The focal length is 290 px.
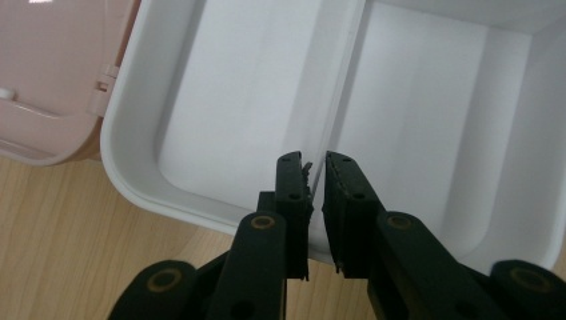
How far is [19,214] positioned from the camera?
24.0cm

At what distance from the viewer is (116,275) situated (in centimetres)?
23.2

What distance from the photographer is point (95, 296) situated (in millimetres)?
232

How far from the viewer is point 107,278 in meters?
0.23

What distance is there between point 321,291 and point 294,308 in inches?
0.97

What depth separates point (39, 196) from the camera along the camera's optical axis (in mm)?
240

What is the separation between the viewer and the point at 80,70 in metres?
0.15

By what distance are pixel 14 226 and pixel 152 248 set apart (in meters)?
0.12

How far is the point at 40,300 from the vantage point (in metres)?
0.23

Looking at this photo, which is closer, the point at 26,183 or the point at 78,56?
the point at 78,56

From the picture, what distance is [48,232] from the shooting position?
0.779 feet

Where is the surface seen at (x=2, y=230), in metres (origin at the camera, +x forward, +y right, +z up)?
(0.240, -0.234, -0.058)

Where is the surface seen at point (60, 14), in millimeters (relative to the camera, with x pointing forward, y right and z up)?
(158, -123, 81)

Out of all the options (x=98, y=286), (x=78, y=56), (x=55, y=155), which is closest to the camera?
(x=55, y=155)

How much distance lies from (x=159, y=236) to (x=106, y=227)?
46mm

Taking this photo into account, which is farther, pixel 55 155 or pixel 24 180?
pixel 24 180

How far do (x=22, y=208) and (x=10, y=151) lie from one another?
156 mm

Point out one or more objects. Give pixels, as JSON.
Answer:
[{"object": "small hinge", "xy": [106, 76]}, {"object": "ridge", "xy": [343, 80]}]
